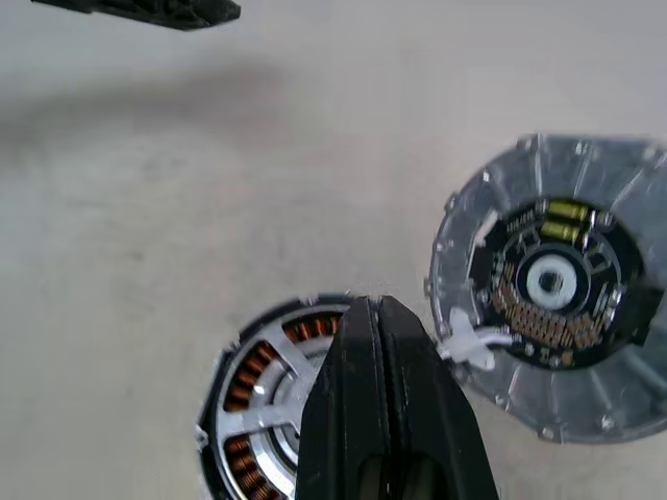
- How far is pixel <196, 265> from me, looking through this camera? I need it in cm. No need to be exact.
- 20 cm
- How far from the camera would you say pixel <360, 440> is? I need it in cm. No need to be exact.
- 6 cm
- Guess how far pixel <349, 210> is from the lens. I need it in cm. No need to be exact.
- 23 cm
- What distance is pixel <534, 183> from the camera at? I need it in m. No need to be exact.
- 0.13 m
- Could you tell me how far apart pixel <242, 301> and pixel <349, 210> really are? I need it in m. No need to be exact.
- 0.08 m
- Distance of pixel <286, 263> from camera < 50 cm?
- Yep
